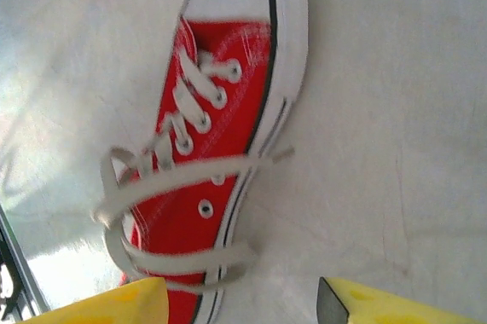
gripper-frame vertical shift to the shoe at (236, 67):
Up by 0.04 m.
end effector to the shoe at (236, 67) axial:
0.11 m.
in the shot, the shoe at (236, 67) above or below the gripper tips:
Above.
